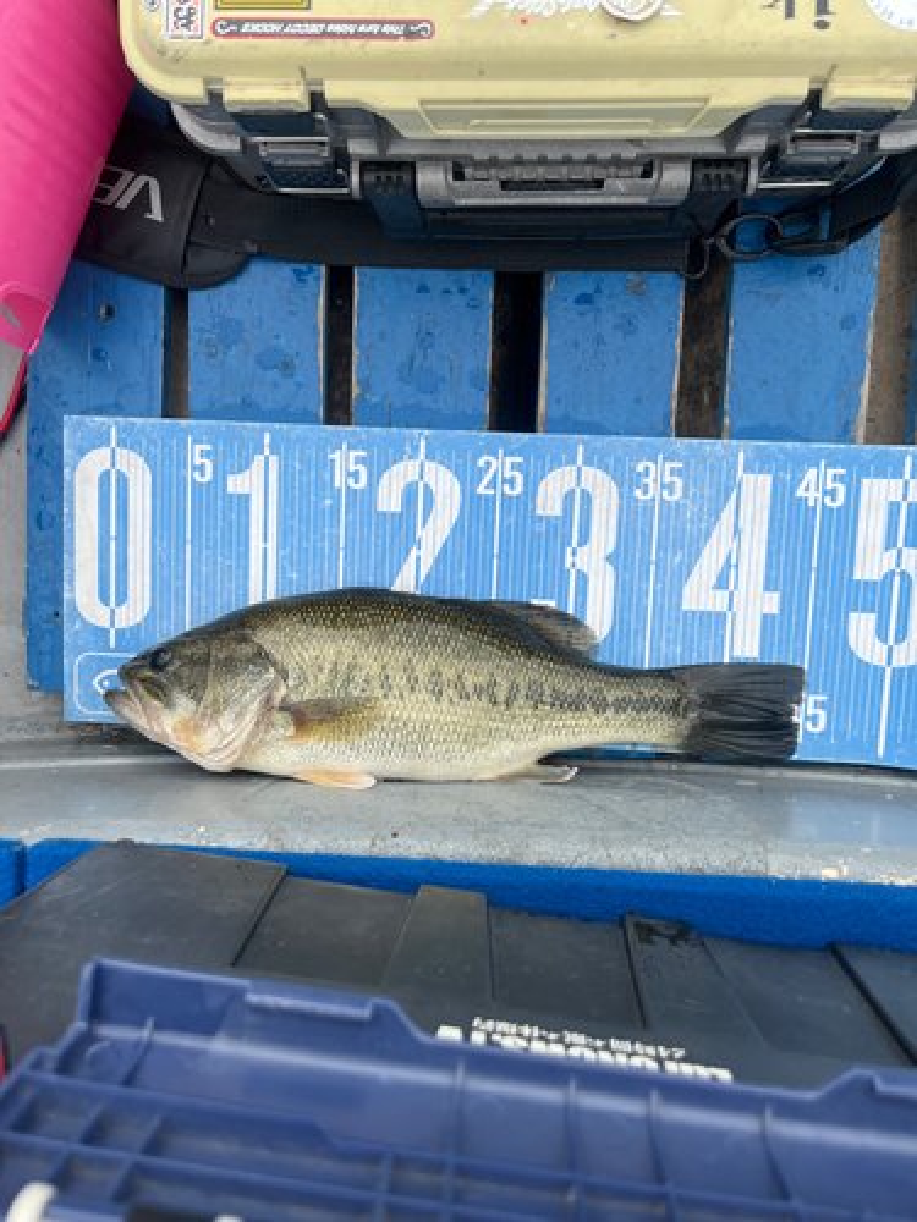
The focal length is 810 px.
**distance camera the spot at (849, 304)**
624 millimeters

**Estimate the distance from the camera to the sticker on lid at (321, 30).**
432 millimeters

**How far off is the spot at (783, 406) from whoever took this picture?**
634 millimeters

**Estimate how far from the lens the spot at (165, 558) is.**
623 millimeters

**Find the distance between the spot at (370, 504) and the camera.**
620 millimeters

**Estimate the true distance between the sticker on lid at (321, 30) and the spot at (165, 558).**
364 millimeters

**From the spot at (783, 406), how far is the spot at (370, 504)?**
332 millimeters

